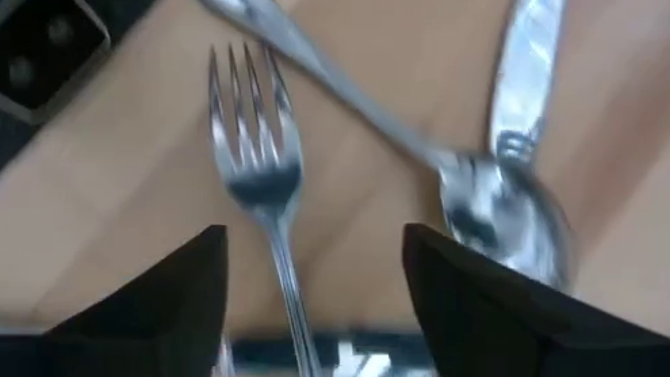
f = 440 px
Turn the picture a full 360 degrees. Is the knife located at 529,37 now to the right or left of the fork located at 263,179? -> Right
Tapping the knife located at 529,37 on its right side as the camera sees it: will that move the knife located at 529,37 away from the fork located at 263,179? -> No
